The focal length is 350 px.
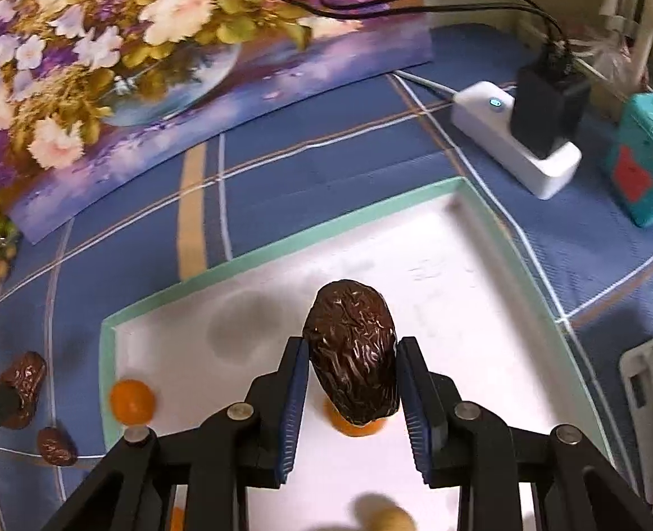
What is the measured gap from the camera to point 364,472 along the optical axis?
0.170m

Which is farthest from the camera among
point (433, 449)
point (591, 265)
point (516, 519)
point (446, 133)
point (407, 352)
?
point (446, 133)

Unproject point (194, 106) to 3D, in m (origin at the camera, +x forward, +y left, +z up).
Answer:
(0.314, 0.140, 0.165)

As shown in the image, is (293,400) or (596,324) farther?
(596,324)

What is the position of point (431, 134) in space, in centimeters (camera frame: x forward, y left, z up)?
(27.6, -9.1, 11.5)

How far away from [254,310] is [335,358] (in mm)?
132

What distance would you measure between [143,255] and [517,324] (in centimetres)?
30.4

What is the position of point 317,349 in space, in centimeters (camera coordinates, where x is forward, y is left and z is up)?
(11.6, 0.3, -2.9)

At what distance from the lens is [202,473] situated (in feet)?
0.185

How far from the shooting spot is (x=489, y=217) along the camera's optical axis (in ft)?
0.632

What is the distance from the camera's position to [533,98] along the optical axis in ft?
0.576

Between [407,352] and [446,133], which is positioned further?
[446,133]

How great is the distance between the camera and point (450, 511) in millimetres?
147

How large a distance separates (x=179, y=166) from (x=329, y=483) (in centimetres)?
32.6

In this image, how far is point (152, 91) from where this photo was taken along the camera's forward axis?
0.952 feet

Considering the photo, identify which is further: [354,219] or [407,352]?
[354,219]

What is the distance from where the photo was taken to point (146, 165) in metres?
0.347

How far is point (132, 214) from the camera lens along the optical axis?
12.59 inches

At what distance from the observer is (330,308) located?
120 millimetres

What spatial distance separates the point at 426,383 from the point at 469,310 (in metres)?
0.128

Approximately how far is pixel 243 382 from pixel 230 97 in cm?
27.5

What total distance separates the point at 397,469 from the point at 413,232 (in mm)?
153

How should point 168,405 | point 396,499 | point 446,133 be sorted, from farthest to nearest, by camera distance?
1. point 446,133
2. point 168,405
3. point 396,499
